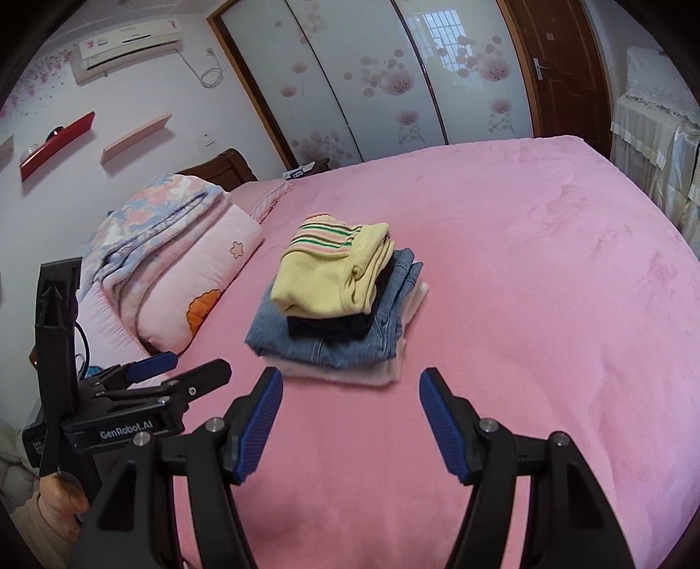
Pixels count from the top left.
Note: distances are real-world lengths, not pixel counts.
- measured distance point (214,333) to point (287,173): 1.722 metres
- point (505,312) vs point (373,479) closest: point (373,479)
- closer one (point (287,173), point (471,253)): point (471,253)
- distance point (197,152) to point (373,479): 1.924 metres
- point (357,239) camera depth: 0.419 metres
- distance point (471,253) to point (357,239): 0.293 metres
